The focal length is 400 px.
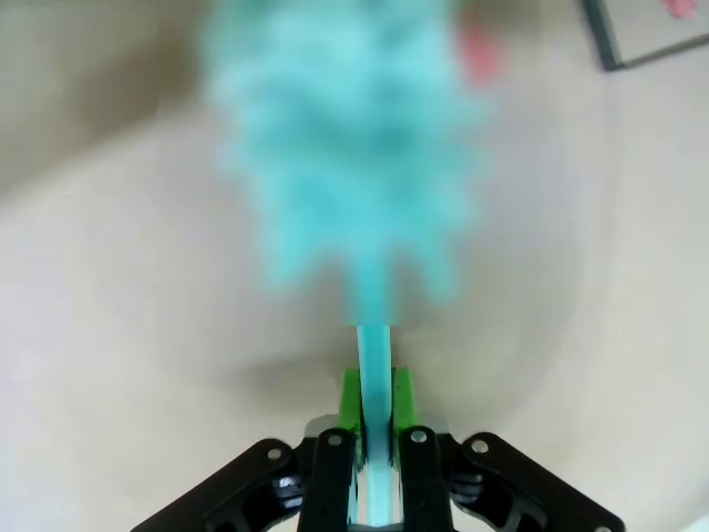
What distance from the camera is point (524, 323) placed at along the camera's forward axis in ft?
0.536

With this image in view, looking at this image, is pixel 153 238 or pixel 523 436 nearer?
pixel 153 238

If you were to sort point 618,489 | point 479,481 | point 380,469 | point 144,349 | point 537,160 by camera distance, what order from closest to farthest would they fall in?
point 479,481 → point 380,469 → point 537,160 → point 144,349 → point 618,489

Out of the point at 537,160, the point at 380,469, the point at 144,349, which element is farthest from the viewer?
the point at 144,349

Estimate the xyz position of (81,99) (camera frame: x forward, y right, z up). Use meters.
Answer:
(0.139, -0.123, 0.080)

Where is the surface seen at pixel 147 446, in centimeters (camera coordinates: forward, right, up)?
(18.2, -11.1, -9.2)

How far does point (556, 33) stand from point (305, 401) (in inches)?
7.73

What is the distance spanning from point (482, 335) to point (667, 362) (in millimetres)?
123

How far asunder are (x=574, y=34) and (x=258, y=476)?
0.199 meters

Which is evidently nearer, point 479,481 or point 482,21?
point 479,481

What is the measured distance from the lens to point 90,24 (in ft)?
0.425

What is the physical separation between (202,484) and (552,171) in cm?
16.5

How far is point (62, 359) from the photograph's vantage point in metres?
0.170

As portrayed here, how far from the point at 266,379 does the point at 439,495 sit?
0.352 feet

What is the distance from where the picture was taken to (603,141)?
0.468 ft

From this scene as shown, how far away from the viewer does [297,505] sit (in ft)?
0.323

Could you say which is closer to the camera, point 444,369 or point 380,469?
point 380,469

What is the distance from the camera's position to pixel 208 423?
0.581ft

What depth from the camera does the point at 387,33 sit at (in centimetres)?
11.2

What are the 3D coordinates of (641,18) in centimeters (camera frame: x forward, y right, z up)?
(12.6, 13.9, 12.4)

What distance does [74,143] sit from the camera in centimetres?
14.3

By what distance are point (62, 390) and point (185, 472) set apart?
0.084 meters

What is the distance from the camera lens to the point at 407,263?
15.7 centimetres
